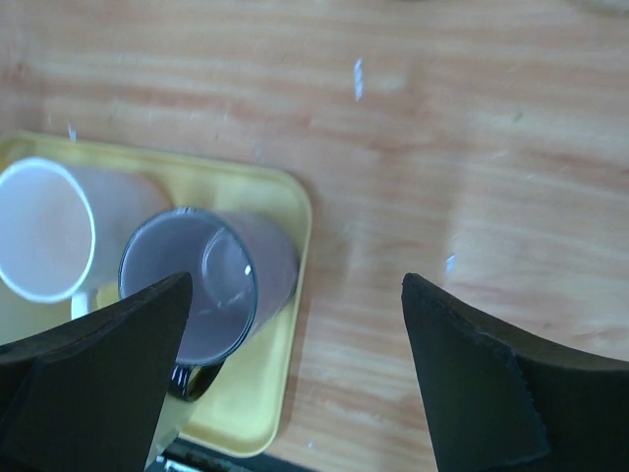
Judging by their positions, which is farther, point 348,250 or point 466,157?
point 348,250

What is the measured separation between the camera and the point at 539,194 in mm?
242

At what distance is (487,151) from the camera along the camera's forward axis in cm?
24.8

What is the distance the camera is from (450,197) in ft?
0.839

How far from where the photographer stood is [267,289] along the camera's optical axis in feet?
0.709

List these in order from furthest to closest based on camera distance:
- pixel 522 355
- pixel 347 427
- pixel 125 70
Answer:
pixel 125 70
pixel 347 427
pixel 522 355

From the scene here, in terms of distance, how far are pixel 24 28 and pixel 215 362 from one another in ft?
1.156

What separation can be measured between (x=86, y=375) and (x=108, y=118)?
0.300 meters

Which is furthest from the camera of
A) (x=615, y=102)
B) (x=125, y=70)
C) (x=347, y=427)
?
(x=125, y=70)

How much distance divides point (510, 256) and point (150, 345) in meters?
0.224

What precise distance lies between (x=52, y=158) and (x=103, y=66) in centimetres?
9.5

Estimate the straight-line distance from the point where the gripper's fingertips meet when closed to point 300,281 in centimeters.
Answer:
13.1

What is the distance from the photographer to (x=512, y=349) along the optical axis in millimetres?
76

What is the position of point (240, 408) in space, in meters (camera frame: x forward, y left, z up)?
(0.303, 0.057, -0.140)

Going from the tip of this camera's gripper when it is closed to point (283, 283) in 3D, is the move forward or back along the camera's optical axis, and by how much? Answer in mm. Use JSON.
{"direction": "forward", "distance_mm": 98}

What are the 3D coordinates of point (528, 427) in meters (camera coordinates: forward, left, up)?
(0.065, -0.037, -0.033)

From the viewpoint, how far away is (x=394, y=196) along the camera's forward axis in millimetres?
265

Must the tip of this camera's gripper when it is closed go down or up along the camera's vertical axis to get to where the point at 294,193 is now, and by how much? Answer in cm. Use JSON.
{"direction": "up", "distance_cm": 4.9}

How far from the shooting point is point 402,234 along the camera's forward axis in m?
0.265

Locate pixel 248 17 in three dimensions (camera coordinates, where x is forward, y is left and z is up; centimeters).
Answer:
(28.5, 4.8, 16.2)

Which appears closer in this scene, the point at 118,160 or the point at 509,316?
the point at 509,316

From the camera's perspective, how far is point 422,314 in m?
0.125

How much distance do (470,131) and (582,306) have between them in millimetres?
132

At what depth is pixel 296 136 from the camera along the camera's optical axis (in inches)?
11.06

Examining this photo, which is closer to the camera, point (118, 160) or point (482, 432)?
point (482, 432)

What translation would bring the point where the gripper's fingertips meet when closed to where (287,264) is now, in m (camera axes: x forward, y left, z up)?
(0.108, 0.010, -0.001)

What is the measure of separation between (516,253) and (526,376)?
0.677ft
